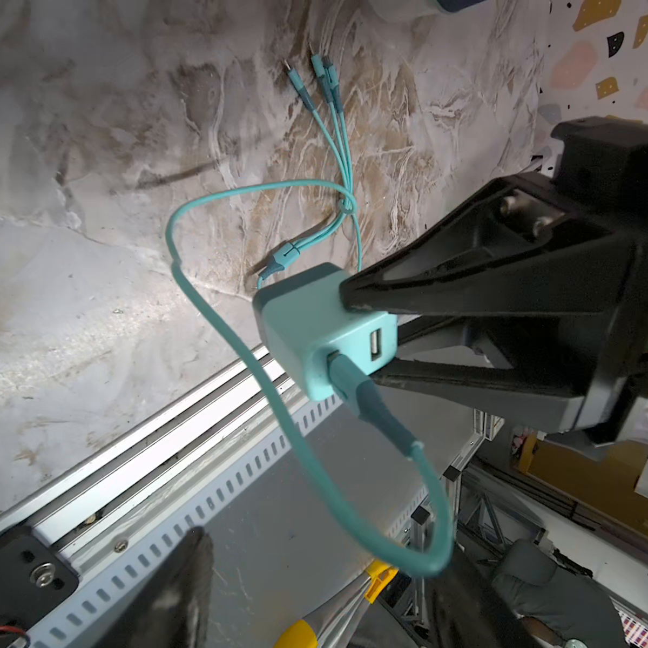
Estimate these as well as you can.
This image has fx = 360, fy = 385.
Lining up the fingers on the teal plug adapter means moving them 0.003 metres to the left and 0.035 metres up.
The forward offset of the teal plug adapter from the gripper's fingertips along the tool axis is 0.049 metres.
